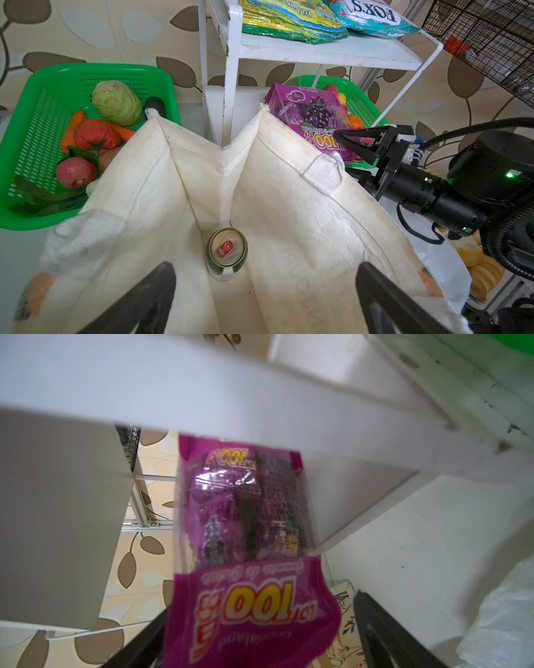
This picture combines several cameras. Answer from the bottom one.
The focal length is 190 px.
1. Which one is closer up, the spot at x=481, y=549 or the spot at x=343, y=517?
The spot at x=343, y=517
2. Which one is closer up, the spot at x=143, y=547 or the spot at x=103, y=562?
The spot at x=103, y=562
3. Which one is closer up, the spot at x=491, y=419 or the spot at x=360, y=493?
The spot at x=360, y=493
4. Let me check the distance from the spot at x=143, y=547 to the spot at x=360, y=493. Use inches. A rough figure will do. Don't use digits.
Thirty-three inches
5. From this vantage point, how far off is the spot at x=445, y=560? Use inches. A rough figure will do. Don't use digits.
Seven inches
6. How far would I have to move to get from the spot at x=481, y=549 to the spot at x=491, y=419 in a straight line? Use inches. A rough figure will do. Don't use digits.
Four inches
7. How far are the spot at x=103, y=562 and the spot at x=343, y=517 from each other? Use inches. A rough figure will do. Don't use digits.
Eleven inches
